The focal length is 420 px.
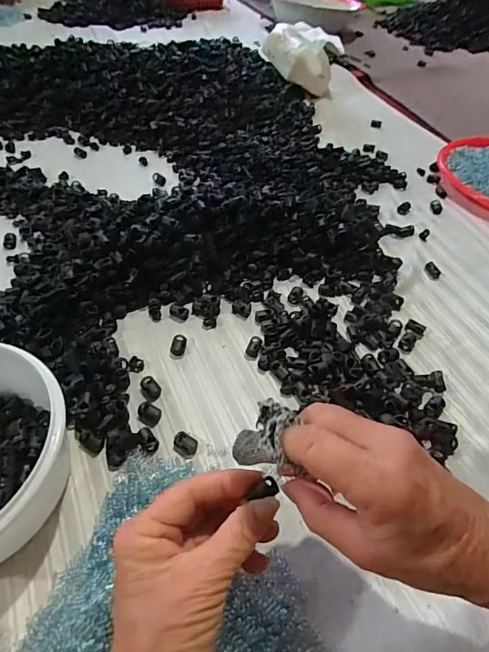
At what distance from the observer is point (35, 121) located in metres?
0.67

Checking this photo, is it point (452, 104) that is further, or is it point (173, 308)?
point (452, 104)

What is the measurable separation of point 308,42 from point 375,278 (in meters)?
0.53

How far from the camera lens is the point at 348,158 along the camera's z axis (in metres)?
0.64

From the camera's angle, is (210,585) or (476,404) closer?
(210,585)

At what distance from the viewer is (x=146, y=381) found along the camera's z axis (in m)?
0.38

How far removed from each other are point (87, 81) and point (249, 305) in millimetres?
511

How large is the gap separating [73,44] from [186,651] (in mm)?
856

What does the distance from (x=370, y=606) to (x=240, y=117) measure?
67.4 cm

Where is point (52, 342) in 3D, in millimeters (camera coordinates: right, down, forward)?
(-176, 15, 381)

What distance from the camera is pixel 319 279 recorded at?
476 millimetres

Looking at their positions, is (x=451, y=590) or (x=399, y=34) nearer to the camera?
(x=451, y=590)

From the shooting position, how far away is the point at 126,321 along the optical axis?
0.44 meters

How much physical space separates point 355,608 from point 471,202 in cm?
54.4

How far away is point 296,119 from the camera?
2.381ft

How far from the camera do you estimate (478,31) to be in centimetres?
96.3

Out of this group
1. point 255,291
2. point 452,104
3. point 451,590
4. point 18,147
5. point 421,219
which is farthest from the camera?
point 452,104

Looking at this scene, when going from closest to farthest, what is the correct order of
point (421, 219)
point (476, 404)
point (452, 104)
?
point (476, 404) < point (421, 219) < point (452, 104)

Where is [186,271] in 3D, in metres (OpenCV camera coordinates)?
(-0.064, -0.061, 0.458)

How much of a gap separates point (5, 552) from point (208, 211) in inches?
14.42

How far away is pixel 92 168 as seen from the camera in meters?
0.61

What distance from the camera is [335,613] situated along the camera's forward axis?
0.921ft

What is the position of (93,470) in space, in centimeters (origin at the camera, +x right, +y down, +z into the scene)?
(-12.1, 11.6, 33.6)
